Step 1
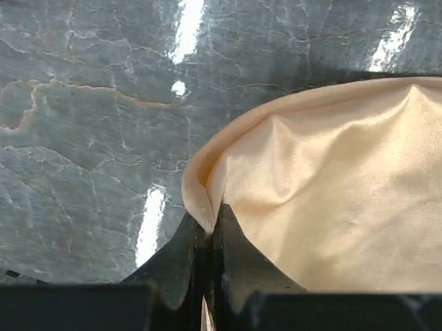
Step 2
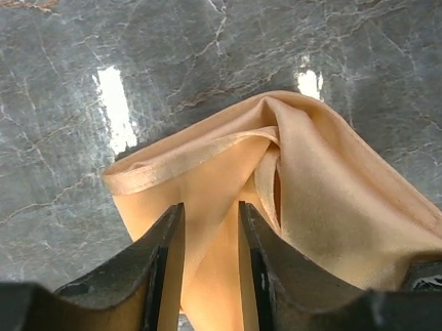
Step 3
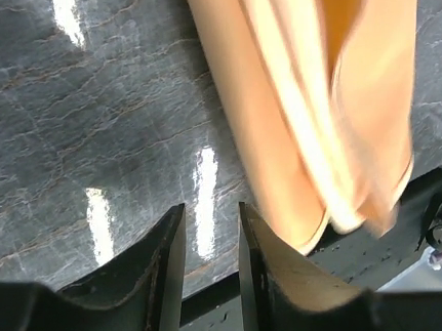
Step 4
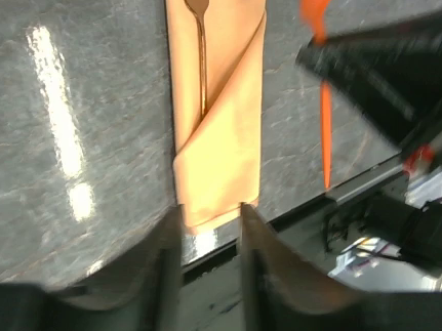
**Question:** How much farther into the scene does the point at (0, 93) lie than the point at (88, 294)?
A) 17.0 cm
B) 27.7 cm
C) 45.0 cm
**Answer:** A

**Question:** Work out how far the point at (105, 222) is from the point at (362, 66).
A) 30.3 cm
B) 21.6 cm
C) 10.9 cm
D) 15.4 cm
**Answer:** B

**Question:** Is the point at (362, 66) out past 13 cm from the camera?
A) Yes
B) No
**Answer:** A

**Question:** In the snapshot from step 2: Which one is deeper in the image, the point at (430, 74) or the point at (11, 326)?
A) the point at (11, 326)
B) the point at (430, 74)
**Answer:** B

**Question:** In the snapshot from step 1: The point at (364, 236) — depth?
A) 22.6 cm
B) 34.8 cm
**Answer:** A

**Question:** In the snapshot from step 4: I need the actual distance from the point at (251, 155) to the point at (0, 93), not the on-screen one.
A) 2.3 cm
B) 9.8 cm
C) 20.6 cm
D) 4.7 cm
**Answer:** C

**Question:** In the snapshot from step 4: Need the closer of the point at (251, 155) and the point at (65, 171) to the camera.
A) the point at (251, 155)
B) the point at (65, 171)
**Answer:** B

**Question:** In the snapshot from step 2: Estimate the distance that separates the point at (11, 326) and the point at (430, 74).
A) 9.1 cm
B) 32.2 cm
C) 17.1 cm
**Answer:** C

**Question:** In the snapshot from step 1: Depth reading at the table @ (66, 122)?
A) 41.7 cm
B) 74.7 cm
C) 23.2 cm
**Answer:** C

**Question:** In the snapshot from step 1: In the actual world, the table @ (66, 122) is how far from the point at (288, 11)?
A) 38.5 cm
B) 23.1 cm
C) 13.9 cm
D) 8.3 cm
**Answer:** C

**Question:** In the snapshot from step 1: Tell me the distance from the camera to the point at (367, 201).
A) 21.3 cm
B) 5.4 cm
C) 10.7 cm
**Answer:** A

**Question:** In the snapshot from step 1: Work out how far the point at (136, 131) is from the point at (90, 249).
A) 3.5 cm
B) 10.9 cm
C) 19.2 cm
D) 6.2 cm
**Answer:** B

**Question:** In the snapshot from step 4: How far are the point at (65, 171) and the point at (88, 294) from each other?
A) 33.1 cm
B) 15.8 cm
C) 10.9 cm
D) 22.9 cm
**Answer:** D

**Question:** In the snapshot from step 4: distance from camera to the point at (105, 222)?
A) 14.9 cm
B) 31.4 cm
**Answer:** B

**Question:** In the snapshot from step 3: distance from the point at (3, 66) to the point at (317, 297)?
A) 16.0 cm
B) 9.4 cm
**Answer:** B

